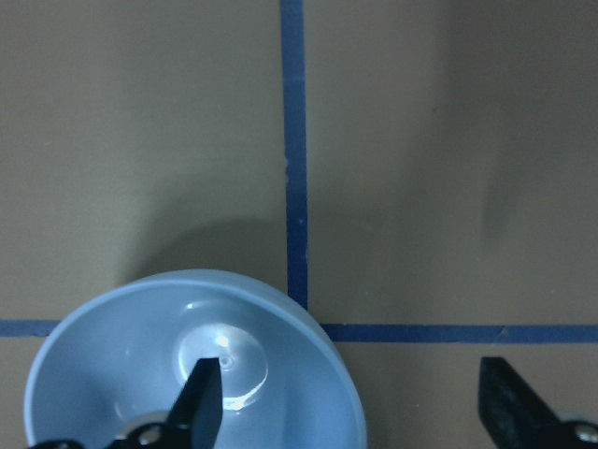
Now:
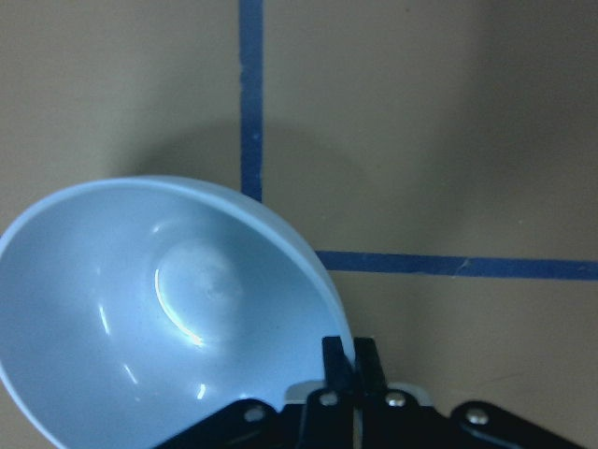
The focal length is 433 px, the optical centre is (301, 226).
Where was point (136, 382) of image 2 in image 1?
out of view
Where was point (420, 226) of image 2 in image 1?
[458, 298]
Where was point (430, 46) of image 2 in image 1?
[460, 137]
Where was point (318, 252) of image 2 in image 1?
[361, 325]
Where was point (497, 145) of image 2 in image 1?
[526, 221]
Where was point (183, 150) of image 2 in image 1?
[232, 236]
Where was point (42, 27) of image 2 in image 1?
[103, 131]
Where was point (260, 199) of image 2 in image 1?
[304, 278]
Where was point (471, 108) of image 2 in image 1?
[500, 190]
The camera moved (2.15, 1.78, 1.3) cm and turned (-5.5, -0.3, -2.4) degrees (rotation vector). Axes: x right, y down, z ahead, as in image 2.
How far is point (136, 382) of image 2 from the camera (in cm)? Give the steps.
Match in image 1: out of view, so can't triangulate
Depth: about 19.7 cm
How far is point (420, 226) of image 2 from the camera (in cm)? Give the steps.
Match in image 1: (458, 298)
Lens distortion: small
With the camera's turn undone = (458, 298) rotated by (5.5, 0.3, 2.4) degrees = (456, 262)
Disparity in x = 456 - 420 = 36 px
Pixels from centre = 456 - 301 = 155 px
Depth = (focal length * move right - pixels from centre * move ahead) / disparity = (433 * 2.15 - 155 * 1.3) / 36 = (930.95 - 201.5) / 36 = 729.45 / 36 = 20.3 cm
